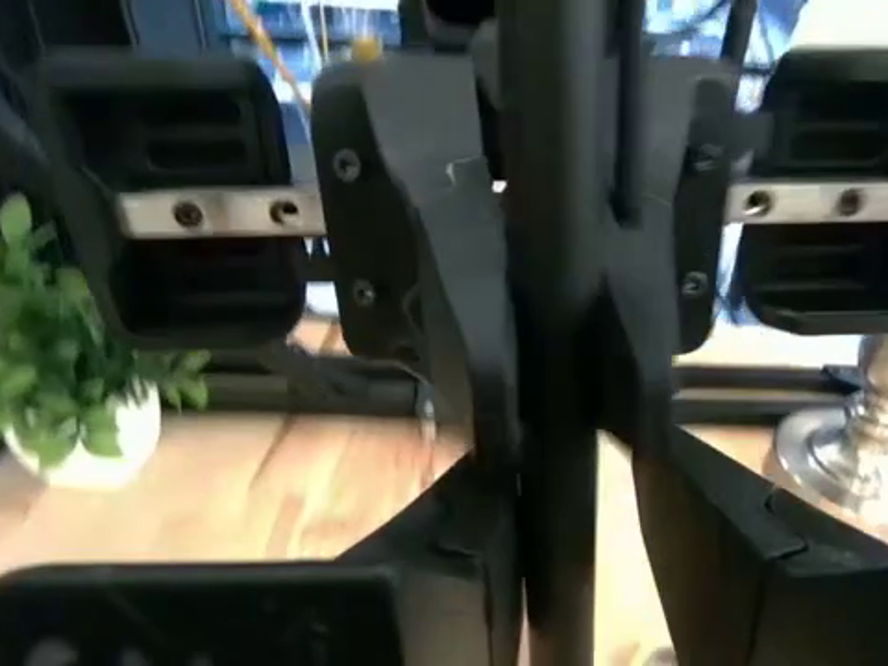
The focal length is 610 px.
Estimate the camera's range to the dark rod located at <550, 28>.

About 75 millimeters

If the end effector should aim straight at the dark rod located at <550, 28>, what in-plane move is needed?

9 millimeters left; 65 millimeters up

